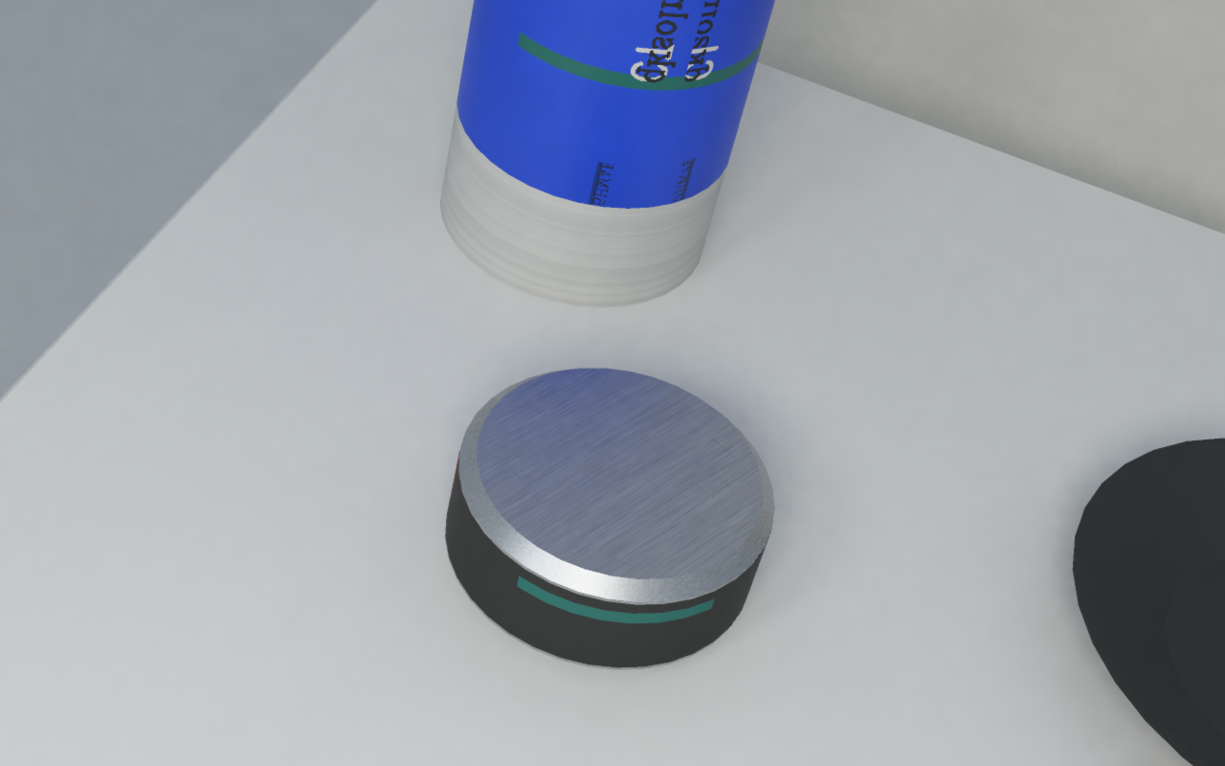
> What's the straight distance from point <657, 214> over to the can at <607, 518>? Tell me briefly.
Straight-line distance, point <657, 214> to the can at <607, 518>: 129 mm.
> Please give distance of point <573, 439> from point <789, 331>. Tell me briefly.
The distance from point <573, 439> to point <789, 331> is 129 mm.
> Measure how much further back point <302, 285> is relative to the can at <607, 518>. Answer in a sentence.
Seen from the camera, point <302, 285> lies further off than the can at <607, 518> by about 96 mm.
> is the camera less than 200 mm away from point <633, 509>
no
> What is the distance between the camera and point <573, 439>? Tell me briefly.
Point <573, 439> has a depth from the camera of 531 mm.
